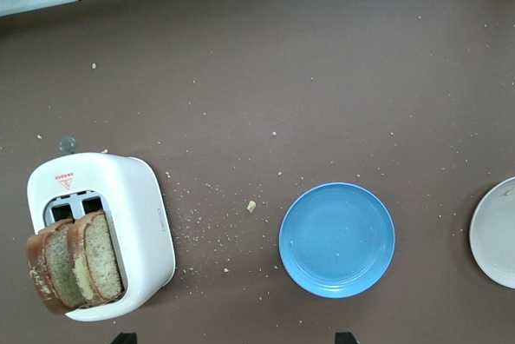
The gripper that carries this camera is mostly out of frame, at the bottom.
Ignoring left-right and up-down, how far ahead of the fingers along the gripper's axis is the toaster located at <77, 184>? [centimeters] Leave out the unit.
27.1
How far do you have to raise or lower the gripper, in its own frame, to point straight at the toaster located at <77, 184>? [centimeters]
7.4 up
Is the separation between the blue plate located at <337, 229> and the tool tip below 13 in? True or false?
False
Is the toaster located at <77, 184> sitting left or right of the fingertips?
left
